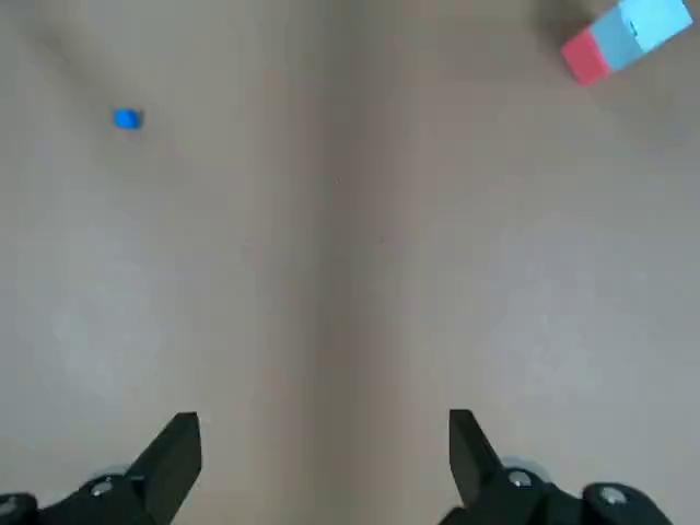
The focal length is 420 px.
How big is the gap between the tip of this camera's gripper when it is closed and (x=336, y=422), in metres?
0.506

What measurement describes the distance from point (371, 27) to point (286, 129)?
0.176 m

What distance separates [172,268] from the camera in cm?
61.6

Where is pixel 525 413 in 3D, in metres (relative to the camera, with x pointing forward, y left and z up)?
(0.619, -0.256, -0.220)

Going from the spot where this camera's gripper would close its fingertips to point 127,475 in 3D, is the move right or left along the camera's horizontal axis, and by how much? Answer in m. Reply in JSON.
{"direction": "left", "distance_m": 0.048}

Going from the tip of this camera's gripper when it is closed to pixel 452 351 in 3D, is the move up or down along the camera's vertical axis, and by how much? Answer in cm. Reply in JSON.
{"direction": "down", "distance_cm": 7.2}

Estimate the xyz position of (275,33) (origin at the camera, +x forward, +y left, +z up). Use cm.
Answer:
(56.5, 10.2, 31.0)

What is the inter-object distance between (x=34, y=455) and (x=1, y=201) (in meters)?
0.385

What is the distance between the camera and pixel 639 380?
610 millimetres

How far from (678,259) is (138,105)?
785 mm

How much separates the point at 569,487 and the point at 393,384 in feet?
1.026

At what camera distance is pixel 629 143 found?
569mm

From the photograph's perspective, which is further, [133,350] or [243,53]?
[133,350]

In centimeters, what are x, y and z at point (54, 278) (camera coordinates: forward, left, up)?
(61.8, 43.8, -2.1)

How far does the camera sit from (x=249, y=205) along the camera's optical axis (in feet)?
1.949

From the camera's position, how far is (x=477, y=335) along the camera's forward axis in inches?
23.97

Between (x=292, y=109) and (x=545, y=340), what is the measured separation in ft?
1.584

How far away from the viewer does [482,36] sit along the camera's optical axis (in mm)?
560

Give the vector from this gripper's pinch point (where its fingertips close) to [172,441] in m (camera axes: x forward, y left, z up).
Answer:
(-0.036, 0.042, 0.004)

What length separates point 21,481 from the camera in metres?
0.648

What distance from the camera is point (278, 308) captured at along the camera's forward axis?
609 mm

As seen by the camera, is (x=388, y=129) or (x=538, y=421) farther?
(x=538, y=421)

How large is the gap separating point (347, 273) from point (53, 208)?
1.424 ft

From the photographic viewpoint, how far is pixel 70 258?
615mm

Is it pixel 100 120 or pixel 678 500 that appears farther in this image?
pixel 678 500
